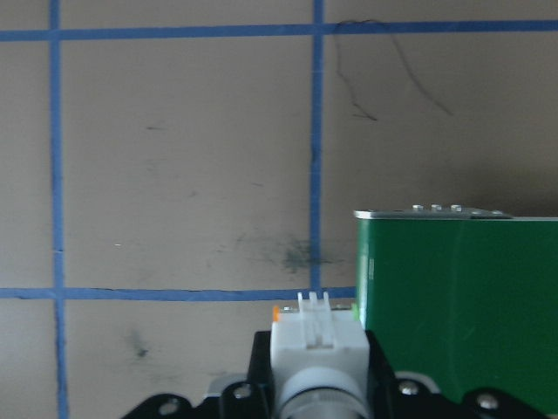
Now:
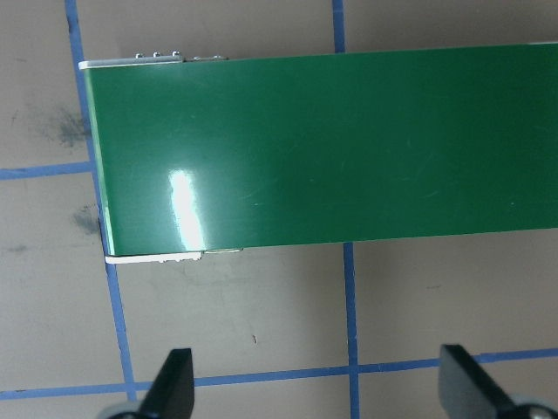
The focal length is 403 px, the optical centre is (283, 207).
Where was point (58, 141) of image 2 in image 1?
[281, 267]
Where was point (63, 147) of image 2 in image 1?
[285, 272]
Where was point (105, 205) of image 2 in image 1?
hidden
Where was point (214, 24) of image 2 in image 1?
[457, 163]
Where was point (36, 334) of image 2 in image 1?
out of view
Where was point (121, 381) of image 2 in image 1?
out of view
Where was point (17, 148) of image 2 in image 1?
[237, 270]
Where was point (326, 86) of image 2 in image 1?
out of view
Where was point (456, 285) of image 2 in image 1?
out of view
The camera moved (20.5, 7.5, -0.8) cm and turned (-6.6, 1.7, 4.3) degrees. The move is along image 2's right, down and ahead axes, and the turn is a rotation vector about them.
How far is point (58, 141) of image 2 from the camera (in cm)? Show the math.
In image 1: (281, 267)
Lens distortion: small
Without the rotation = (281, 267) rotated by (6.6, -1.7, -4.3) degrees = (272, 221)
Disparity in x = 272 − 58 = 214 px
Pixels from centre = 272 − 283 = -11 px
Depth = (focal length × move right − pixels from centre × move ahead) / disparity = (403 × 20.5 − (-11) × (-0.8)) / 214 = (8261.5 − 8.8) / 214 = 8252.7 / 214 = 38.6 cm
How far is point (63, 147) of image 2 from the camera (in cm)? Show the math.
In image 1: (285, 272)
Lens distortion: small
Without the rotation = (285, 272) rotated by (6.6, -1.7, -4.3) degrees = (276, 225)
Disparity in x = 276 − 63 = 213 px
Pixels from centre = 276 − 283 = -7 px
Depth = (focal length × move right − pixels from centre × move ahead) / disparity = (403 × 20.5 − (-7) × (-0.8)) / 213 = (8261.5 − 5.6) / 213 = 8255.9 / 213 = 38.8 cm
